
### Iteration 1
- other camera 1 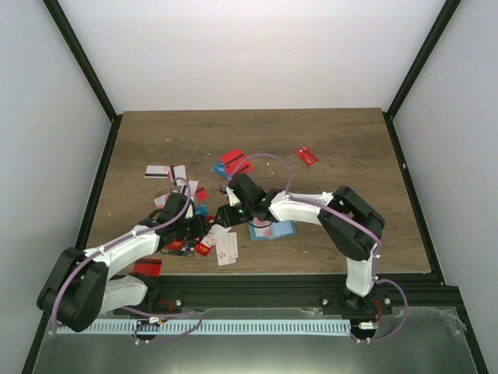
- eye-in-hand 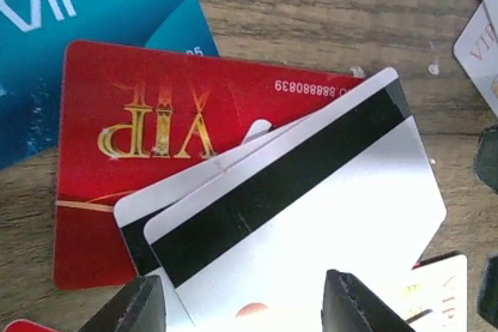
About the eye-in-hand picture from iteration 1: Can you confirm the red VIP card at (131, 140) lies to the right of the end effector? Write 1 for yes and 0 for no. 0

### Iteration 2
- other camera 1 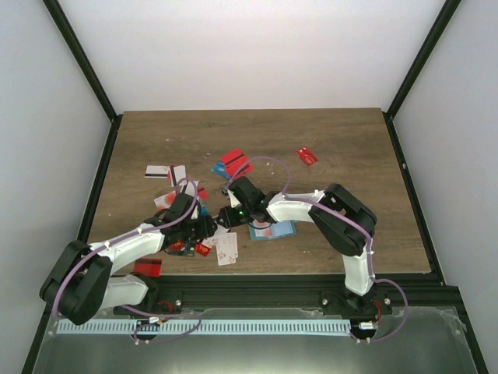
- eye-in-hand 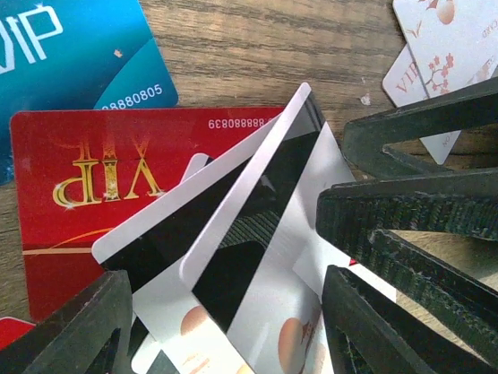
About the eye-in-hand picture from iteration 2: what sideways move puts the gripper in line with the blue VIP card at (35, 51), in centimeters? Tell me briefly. About 4.8 centimeters left, I think.
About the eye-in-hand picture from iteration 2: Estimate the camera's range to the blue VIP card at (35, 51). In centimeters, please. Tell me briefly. Depth: 8.6 centimeters.
